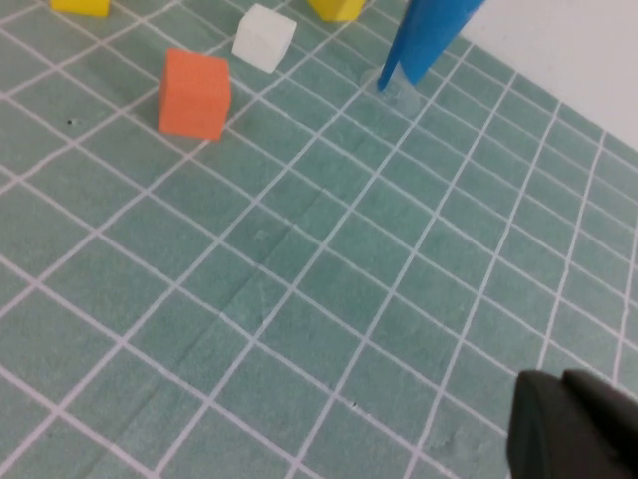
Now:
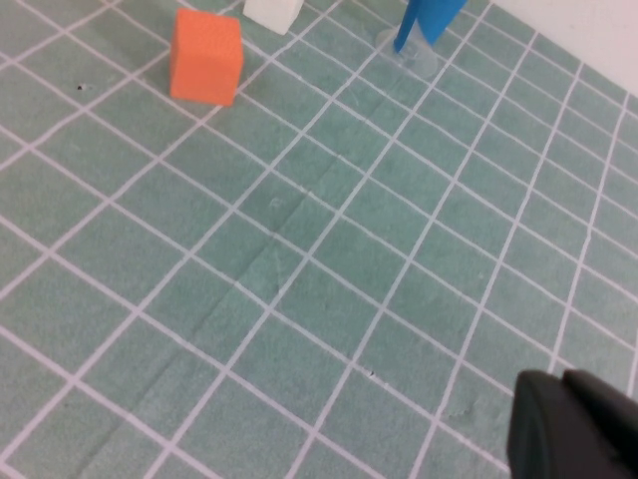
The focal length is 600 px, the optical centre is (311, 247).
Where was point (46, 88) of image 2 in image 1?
[37, 122]
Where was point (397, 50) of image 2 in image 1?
[380, 89]
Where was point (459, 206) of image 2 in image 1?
[440, 239]
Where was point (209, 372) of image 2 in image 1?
[193, 403]
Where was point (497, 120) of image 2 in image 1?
[477, 156]
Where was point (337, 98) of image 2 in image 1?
[322, 134]
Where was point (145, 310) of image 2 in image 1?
[129, 341]
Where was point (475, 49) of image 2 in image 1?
[456, 88]
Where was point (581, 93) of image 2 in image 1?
[559, 131]
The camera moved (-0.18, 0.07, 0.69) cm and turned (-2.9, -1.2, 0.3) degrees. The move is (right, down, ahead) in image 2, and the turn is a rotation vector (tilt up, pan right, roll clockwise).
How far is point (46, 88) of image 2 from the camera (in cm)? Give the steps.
Same point in image 1: (37, 122)
Lens distortion: small
With the camera's turn undone = (37, 122) rotated by (2.9, 1.2, -0.3) degrees = (48, 93)
Disparity in y = 93 - 88 = 5 px, too small to triangulate
Depth ≈ 33.0 cm
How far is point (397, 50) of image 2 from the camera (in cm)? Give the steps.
Same point in image 1: (380, 89)
Lens distortion: small
With the camera's turn undone = (380, 89) rotated by (2.9, 1.2, -0.3) degrees = (393, 55)
Disparity in y = 55 - 50 = 5 px, too small to triangulate
Depth ≈ 45.6 cm
